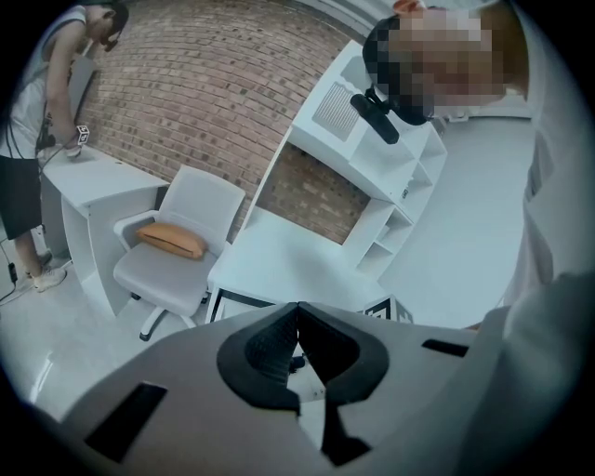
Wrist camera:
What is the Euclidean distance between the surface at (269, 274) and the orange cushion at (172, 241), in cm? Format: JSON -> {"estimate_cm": 58}
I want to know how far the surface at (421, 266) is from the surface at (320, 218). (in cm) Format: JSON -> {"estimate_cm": 95}
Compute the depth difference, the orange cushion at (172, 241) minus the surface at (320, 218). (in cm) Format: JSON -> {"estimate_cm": -41}
